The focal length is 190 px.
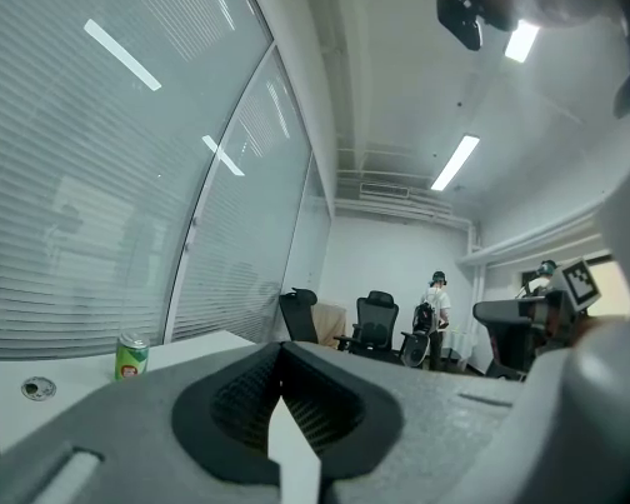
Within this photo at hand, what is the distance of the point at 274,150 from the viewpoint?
105.6cm

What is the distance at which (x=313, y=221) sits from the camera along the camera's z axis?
2276mm

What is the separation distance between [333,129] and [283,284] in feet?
7.912

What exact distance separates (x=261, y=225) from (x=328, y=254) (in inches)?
110.80

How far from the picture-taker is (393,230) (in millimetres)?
3839

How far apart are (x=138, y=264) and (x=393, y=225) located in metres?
4.106

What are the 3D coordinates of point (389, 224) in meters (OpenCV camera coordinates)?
(1.550, -0.565, 3.877)

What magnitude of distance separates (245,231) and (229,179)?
0.932 ft

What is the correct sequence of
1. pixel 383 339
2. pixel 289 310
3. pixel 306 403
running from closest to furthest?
pixel 306 403 < pixel 289 310 < pixel 383 339

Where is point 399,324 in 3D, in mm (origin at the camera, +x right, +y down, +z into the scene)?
(1627, 1358, 3410)

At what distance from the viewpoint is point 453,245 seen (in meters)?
3.664

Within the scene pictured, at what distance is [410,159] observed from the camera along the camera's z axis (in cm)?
297.6

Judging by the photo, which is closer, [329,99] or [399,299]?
[329,99]

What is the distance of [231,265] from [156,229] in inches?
16.85

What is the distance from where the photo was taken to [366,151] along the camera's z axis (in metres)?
3.007

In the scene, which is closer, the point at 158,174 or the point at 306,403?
the point at 306,403

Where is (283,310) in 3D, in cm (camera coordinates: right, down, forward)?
(-24.1, 46.1, 142.2)

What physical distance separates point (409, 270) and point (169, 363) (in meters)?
3.961

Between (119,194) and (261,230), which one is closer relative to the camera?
(119,194)

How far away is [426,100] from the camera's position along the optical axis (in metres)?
1.874

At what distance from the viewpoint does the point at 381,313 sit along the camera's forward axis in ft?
7.132

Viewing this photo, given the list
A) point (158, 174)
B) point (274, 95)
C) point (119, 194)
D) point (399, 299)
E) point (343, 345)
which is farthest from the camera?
point (399, 299)

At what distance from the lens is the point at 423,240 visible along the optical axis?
147.22 inches
